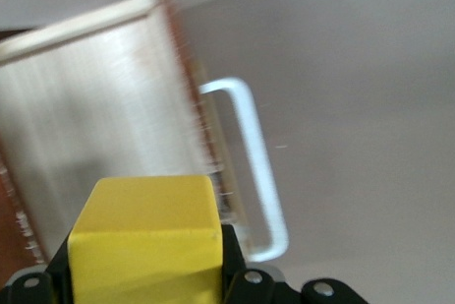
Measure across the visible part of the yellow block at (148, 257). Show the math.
True span ≈ 4.9 cm
Endpoints: (70, 257), (221, 257)
Apparent span = 221 - 70 = 151 px
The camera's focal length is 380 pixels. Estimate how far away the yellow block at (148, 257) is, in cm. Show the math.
Distance = focal length × true span / apparent span = 380 × 4.9 / 151 = 12.3 cm
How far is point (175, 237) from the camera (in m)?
0.12
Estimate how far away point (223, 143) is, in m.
0.47
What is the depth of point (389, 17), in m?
0.41
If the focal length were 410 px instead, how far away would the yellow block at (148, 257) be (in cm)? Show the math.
Distance = focal length × true span / apparent span = 410 × 4.9 / 151 = 13.3 cm
